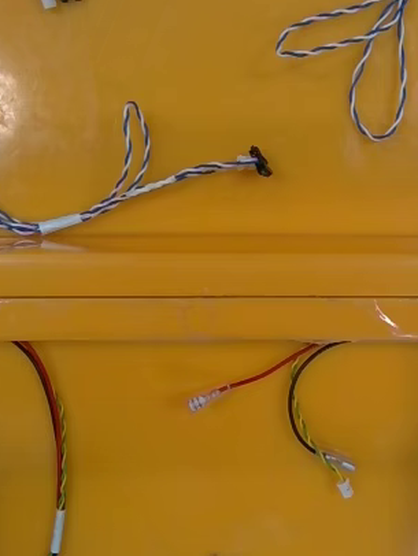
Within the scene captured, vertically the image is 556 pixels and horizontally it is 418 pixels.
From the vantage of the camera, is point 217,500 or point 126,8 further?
point 217,500

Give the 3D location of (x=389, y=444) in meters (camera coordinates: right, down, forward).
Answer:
(0.091, 0.083, 0.261)

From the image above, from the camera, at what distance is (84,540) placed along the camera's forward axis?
10.54 inches

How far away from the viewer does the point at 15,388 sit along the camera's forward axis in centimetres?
26.0

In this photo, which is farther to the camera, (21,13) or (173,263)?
(21,13)

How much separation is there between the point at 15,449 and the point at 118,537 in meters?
0.069

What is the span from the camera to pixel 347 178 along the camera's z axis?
9.78 inches

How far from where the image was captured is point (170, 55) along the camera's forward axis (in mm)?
244

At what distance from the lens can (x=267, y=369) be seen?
0.258 metres

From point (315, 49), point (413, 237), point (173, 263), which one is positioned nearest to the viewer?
point (173, 263)

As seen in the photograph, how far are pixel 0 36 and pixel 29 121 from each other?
0.036m

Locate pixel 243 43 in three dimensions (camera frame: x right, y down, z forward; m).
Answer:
(0.015, -0.101, 0.243)

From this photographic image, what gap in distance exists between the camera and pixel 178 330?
0.192 metres

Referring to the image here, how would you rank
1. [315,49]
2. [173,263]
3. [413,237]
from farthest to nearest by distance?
[413,237] > [315,49] > [173,263]

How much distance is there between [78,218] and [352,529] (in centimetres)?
20.6

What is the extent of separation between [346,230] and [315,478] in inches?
4.88

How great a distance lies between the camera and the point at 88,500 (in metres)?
0.266

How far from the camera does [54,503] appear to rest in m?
0.266

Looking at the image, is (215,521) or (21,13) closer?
(21,13)

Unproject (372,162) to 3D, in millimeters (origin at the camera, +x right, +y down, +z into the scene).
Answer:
(74, -52, 248)

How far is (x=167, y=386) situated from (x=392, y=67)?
0.581 feet

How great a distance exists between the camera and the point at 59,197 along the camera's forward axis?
251mm

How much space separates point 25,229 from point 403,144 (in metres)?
0.174
